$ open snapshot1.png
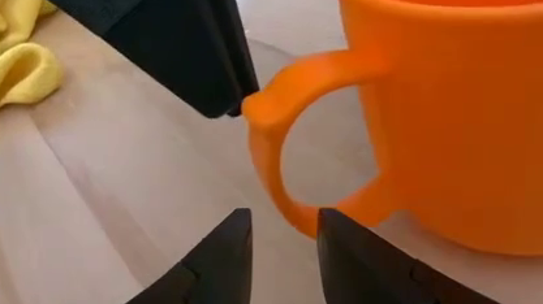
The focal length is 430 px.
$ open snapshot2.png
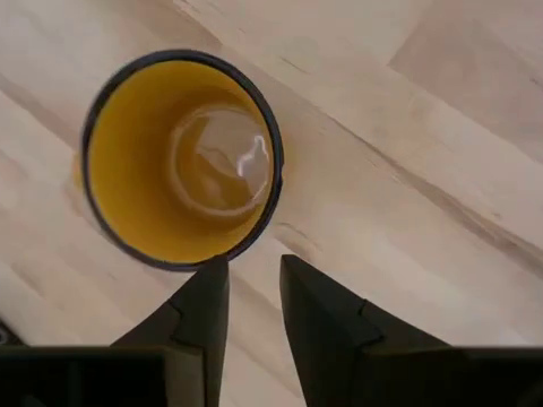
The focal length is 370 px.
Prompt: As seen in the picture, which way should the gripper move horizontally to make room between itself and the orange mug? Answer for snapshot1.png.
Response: left

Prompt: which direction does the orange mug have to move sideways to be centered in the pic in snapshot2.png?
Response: right

